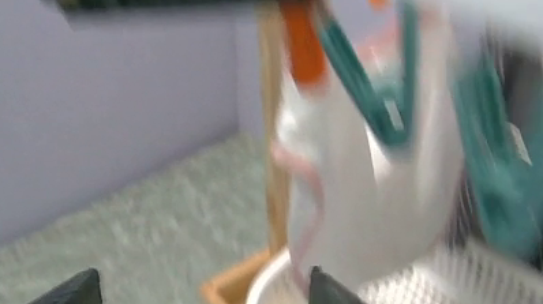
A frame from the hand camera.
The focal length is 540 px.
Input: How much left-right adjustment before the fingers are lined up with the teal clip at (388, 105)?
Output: right by 7 centimeters
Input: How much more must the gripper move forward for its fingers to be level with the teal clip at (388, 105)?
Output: approximately 7 centimeters
